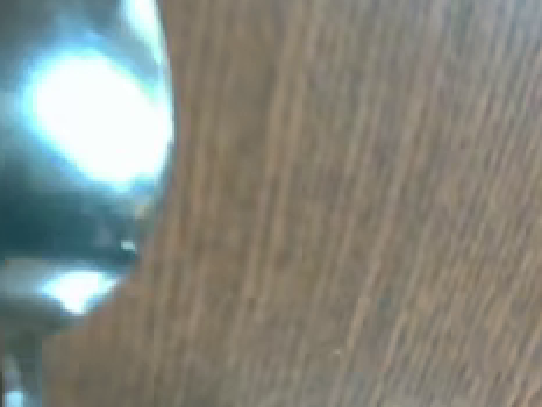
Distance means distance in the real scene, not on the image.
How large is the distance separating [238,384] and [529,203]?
58mm

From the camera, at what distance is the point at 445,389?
5.68 inches

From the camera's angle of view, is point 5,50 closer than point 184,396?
Yes

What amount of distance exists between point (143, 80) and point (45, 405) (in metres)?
0.063

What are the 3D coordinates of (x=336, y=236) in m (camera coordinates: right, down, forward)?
(0.010, 0.006, 0.130)

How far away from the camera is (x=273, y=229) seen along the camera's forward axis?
12.8 centimetres

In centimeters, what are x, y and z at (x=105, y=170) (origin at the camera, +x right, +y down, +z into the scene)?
(-2.6, -0.5, 11.5)

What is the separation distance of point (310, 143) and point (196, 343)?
4.0 cm

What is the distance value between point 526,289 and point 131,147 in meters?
0.073

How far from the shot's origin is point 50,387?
0.430 feet

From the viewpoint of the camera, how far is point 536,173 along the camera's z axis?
0.431 feet

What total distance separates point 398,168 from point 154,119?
1.59 inches

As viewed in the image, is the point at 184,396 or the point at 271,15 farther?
the point at 184,396

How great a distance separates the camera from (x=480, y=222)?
13.3 cm

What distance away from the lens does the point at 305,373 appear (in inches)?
5.45

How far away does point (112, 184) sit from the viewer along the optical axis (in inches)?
4.56

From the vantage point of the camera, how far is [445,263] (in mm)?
135

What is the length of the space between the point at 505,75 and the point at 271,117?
0.119 feet

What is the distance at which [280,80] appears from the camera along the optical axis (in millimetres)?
119

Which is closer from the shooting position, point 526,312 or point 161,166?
point 161,166

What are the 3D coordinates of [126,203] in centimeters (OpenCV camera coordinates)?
(-2.3, 0.0, 11.8)
